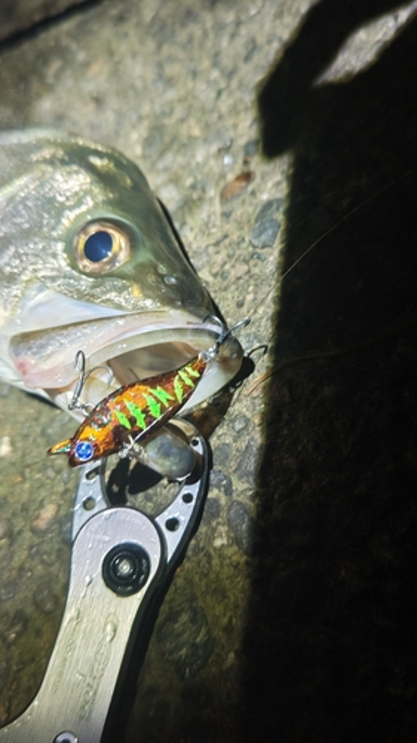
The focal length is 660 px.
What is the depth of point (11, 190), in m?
0.241
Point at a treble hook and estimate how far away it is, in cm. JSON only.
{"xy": [83, 381], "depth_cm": 20.7}
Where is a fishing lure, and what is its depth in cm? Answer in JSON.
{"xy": [134, 409], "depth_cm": 19.5}
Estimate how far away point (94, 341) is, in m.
0.207
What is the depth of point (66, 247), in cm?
23.2
